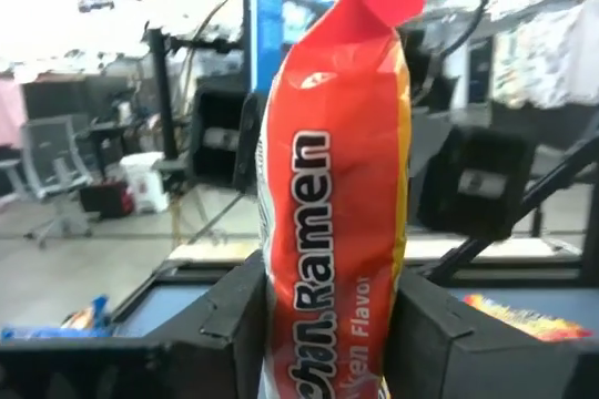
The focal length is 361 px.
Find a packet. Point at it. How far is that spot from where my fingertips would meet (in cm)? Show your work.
Where the fingertips would meet: at (317, 265), depth: about 11.0 cm
Packet: at (336, 199), depth: about 7.3 cm
Forward = object depth - fingertip depth = 7.3 - 11.0 = -3.7 cm
Right of the fingertips: about 0.1 cm
Down from the fingertips: about -2.0 cm
Distance = sqrt(forward^2 + right^2 + down^2) = sqrt((-3.7)^2 + 0.1^2 + (-2.0)^2) = 4.2 cm
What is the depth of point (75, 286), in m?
2.54
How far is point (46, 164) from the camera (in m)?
3.39
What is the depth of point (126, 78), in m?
4.18
